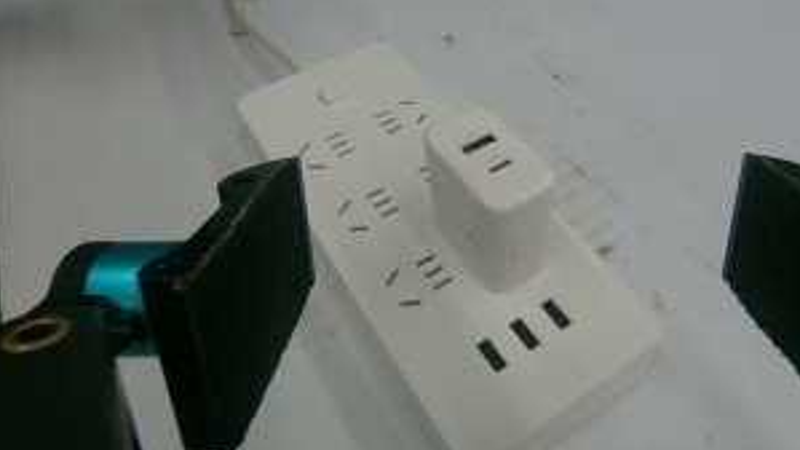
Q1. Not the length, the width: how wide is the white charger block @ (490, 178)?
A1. 6.3cm

